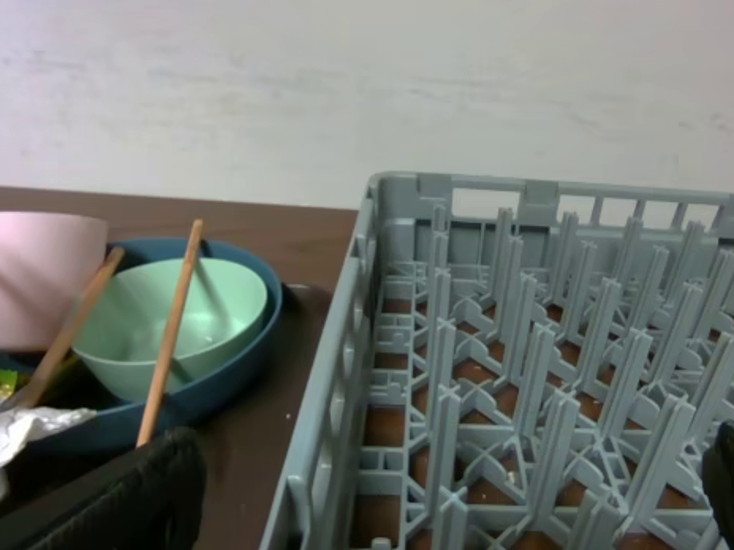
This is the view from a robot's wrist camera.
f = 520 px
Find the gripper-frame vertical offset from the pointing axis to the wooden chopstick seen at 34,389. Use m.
Down: 0.084 m.
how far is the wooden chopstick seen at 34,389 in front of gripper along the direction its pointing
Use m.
0.136 m.
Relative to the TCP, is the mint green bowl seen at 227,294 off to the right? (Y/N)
N.
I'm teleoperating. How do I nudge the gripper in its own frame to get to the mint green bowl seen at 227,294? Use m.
Left: 0.162 m, down: 0.092 m, forward: 0.263 m.
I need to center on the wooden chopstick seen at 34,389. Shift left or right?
Left.
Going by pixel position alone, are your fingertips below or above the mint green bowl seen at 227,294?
Below.
